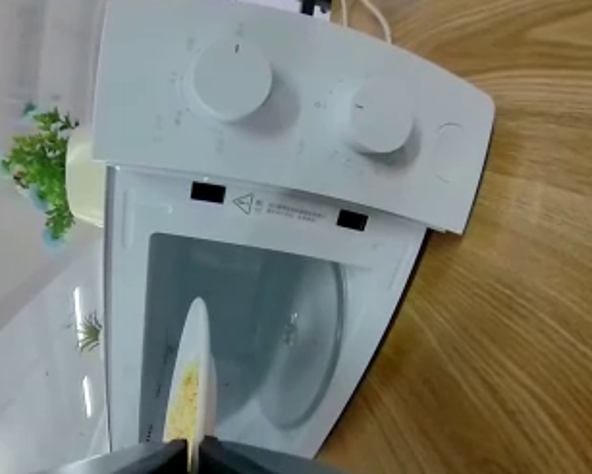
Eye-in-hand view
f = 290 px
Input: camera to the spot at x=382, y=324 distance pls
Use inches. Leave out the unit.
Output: 9.5
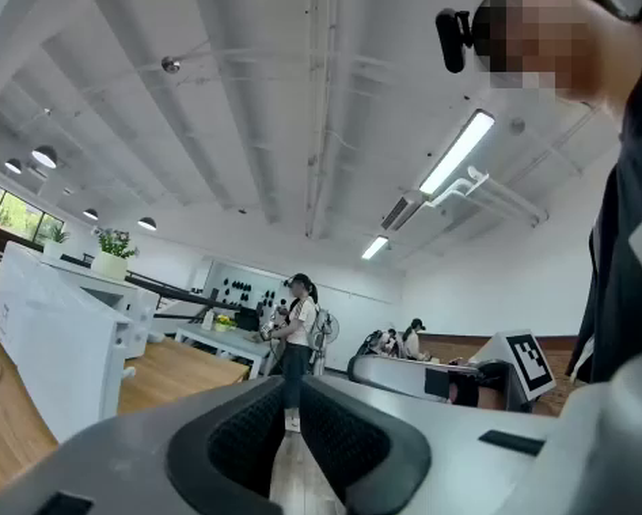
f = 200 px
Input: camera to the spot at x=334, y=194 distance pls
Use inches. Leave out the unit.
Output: 157.4
